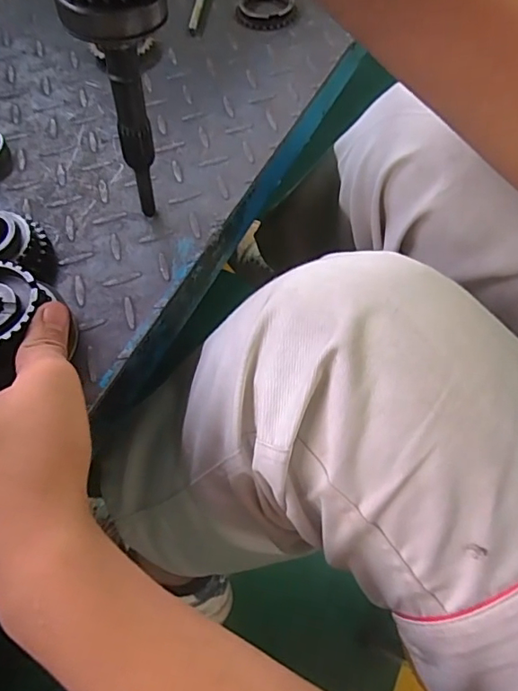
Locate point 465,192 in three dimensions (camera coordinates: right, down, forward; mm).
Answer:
(120, -89, 293)

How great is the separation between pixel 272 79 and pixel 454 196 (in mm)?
207

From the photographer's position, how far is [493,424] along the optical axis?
223mm

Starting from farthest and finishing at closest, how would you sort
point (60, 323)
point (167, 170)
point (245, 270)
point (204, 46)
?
1. point (245, 270)
2. point (204, 46)
3. point (167, 170)
4. point (60, 323)

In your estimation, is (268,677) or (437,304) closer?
(268,677)

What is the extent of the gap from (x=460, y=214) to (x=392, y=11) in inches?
4.93

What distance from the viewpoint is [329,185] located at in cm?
43.0

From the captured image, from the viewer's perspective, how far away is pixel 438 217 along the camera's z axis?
0.309m

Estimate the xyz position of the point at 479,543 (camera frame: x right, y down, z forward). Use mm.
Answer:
(97, 87, 224)

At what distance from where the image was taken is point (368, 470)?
231 millimetres

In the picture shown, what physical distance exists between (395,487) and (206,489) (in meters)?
0.120

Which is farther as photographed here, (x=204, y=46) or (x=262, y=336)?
(x=204, y=46)

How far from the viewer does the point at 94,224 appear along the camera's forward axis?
34.6 cm

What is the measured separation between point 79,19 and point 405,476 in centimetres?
25.1

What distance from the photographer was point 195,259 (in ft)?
1.087

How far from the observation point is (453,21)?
0.213 m

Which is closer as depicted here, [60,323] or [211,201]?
[60,323]

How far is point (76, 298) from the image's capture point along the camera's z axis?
0.317 m

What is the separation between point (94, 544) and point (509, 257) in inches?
10.66

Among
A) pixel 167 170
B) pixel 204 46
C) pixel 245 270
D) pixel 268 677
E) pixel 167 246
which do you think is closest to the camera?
pixel 268 677

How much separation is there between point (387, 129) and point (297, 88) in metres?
0.122

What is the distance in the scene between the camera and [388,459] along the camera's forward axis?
0.226m

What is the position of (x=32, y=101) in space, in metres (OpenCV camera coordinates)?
(-0.188, -0.203, 0.414)
